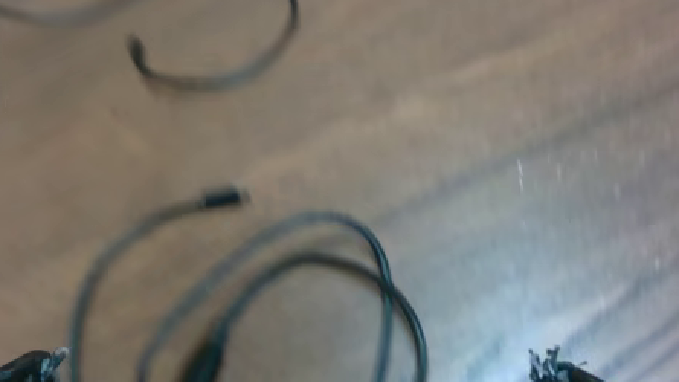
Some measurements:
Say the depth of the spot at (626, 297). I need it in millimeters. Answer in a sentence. The spot at (626, 297) sits 238 mm from the camera.
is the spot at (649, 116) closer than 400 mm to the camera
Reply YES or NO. YES
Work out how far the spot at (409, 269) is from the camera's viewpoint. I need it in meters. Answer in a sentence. The estimated depth of the spot at (409, 269) from the camera is 0.267 m.
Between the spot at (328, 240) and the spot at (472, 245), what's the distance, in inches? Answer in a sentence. Between the spot at (328, 240) and the spot at (472, 245), the distance is 3.1 in.
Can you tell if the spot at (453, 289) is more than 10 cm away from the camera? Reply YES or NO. YES
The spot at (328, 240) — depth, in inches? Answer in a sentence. The estimated depth of the spot at (328, 240) from the camera is 11.3 in.
